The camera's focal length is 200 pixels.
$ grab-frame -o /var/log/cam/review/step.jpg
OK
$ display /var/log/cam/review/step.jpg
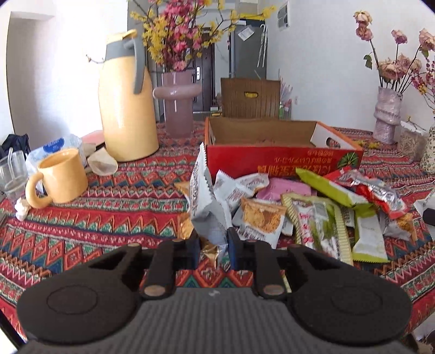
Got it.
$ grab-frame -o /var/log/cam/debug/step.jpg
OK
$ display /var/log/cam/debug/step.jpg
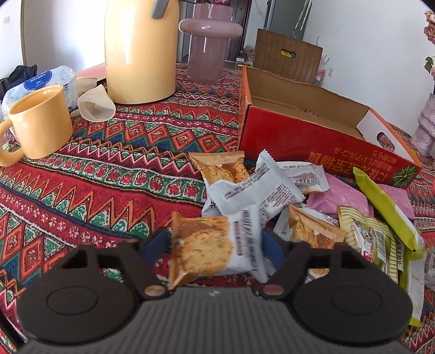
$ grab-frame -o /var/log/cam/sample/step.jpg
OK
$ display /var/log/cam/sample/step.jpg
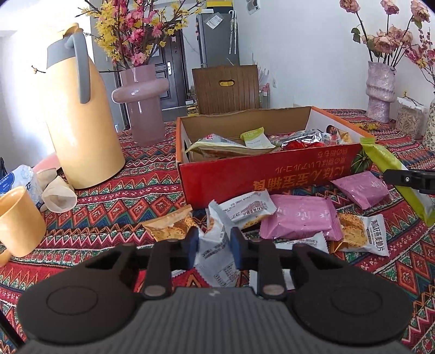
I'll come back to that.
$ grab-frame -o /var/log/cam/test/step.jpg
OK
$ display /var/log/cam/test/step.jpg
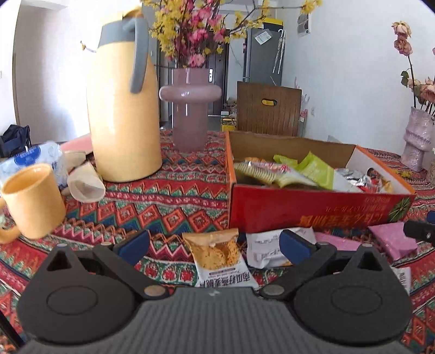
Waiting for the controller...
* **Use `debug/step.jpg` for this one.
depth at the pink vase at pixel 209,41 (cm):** 38
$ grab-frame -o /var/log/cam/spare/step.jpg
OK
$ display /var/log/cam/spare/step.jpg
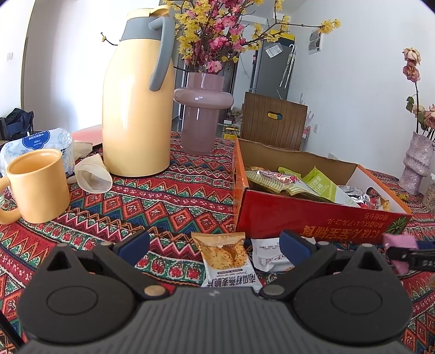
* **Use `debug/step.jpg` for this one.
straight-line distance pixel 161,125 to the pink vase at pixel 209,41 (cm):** 26
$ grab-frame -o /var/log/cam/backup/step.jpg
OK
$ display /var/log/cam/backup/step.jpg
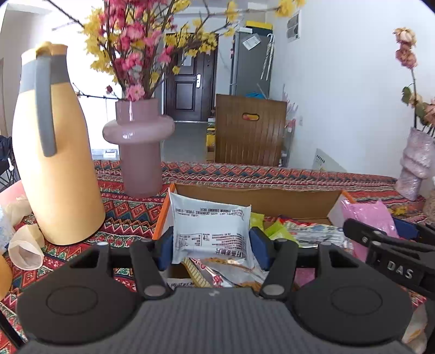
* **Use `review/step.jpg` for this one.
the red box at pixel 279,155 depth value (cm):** 34
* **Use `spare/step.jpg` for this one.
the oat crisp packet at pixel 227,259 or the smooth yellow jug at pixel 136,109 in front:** oat crisp packet
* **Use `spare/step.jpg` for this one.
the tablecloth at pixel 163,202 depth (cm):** 30
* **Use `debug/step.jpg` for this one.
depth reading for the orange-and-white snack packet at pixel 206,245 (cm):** 13
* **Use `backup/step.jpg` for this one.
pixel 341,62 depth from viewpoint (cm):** 101
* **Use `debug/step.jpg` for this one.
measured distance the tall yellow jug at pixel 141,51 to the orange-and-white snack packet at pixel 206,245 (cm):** 31
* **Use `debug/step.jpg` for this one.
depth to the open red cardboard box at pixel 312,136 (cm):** 21
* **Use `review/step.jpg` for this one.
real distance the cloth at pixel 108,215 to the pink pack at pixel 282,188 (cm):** 28
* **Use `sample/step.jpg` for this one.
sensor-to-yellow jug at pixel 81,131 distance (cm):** 29
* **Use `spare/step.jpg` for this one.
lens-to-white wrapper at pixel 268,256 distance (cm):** 21
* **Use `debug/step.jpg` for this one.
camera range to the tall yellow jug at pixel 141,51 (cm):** 27
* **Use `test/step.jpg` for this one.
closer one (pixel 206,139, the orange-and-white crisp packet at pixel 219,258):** orange-and-white crisp packet at pixel 219,258
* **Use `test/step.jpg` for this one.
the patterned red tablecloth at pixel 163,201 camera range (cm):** 30
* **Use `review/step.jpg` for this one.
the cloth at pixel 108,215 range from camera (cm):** 28
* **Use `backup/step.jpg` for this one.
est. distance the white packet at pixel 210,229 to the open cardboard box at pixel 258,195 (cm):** 21
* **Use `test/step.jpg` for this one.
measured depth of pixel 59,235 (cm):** 21
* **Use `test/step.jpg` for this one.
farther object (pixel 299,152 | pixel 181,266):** pixel 299,152
